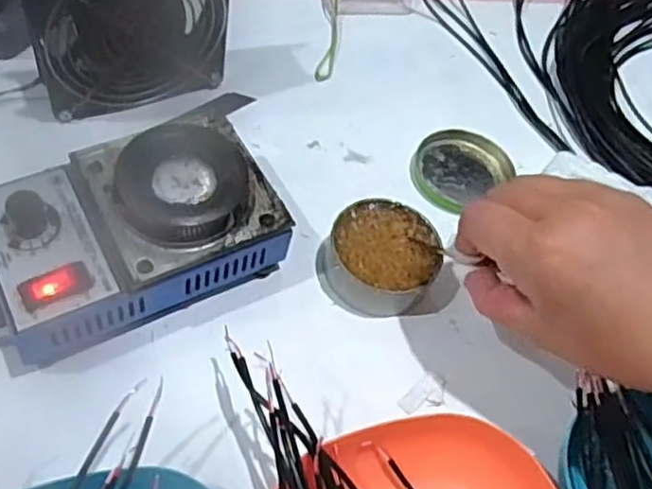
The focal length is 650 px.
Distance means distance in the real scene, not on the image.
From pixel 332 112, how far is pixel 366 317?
161mm

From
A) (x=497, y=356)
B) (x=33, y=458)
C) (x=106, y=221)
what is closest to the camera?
(x=33, y=458)

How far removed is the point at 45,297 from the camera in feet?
0.991

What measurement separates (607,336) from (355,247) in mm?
140

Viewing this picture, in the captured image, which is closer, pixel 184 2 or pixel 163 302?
pixel 163 302

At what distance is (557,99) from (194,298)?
32.4 cm

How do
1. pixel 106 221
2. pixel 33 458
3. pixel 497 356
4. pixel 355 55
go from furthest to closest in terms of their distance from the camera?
pixel 355 55 → pixel 497 356 → pixel 106 221 → pixel 33 458

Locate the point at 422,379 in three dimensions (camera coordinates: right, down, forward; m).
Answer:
(0.052, 0.073, 0.362)

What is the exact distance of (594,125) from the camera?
486 mm

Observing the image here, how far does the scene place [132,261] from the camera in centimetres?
32.0

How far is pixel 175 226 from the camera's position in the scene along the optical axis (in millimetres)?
329

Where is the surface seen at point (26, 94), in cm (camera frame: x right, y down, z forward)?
(-20.0, -10.0, 41.6)

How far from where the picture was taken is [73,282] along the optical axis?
311 mm

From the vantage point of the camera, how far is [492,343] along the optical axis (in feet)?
1.256

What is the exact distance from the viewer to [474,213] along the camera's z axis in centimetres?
32.3

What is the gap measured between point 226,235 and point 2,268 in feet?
0.366

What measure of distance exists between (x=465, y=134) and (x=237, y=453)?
269mm

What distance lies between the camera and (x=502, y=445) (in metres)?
0.323

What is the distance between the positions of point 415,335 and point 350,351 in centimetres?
4.1

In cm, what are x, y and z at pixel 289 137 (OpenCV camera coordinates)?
(-2.5, -7.3, 44.1)

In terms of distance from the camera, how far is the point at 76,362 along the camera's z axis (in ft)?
1.086

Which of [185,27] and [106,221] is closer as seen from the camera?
[106,221]

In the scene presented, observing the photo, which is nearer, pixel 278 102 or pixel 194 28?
pixel 194 28
